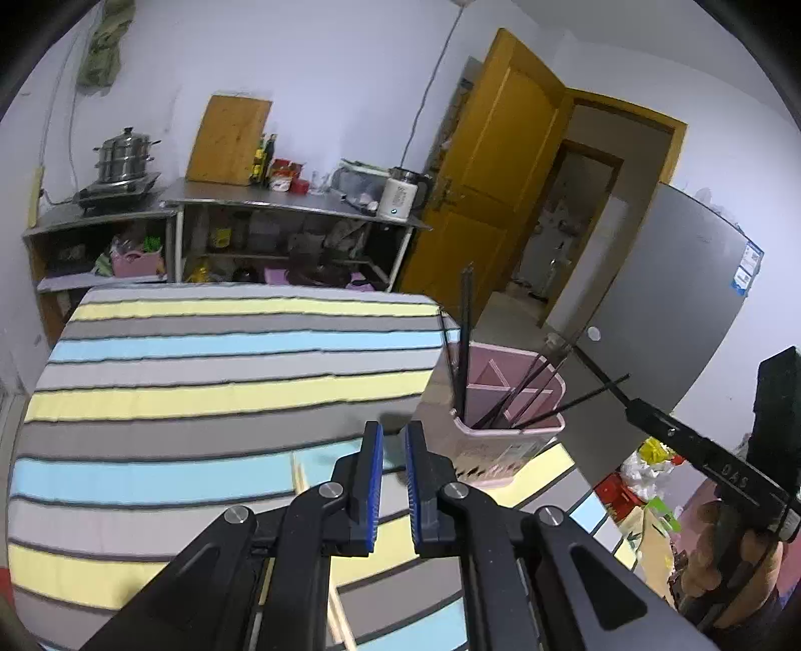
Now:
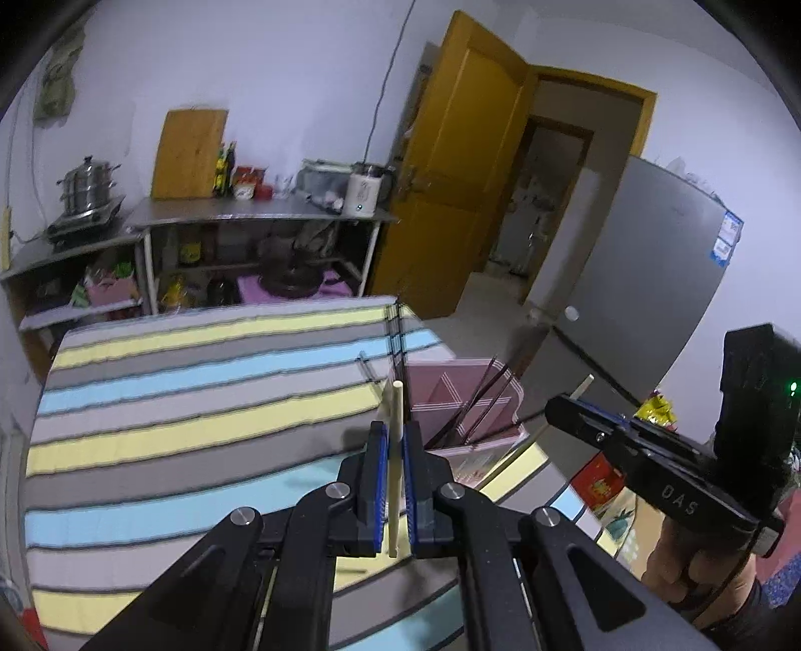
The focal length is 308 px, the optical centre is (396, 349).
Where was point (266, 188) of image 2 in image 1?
[302, 182]
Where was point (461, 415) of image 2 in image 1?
[509, 399]
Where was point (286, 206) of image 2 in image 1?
[321, 202]
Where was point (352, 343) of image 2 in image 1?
[388, 333]
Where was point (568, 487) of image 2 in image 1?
[592, 494]
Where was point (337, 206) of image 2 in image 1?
[371, 208]
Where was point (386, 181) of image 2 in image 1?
[422, 188]
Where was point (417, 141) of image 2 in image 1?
[454, 153]
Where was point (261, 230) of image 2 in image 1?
[294, 223]
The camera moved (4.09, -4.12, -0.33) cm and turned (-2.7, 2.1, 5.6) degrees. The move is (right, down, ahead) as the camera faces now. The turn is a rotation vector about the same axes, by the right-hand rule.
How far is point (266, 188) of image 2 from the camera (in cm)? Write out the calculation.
Match in image 1: (302, 182)
Lens distortion: too large to triangulate
Depth ≈ 121.2 cm
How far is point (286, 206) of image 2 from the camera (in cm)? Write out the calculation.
Match in image 1: (321, 202)
Lens distortion: too large to triangulate
Depth ≈ 116.0 cm
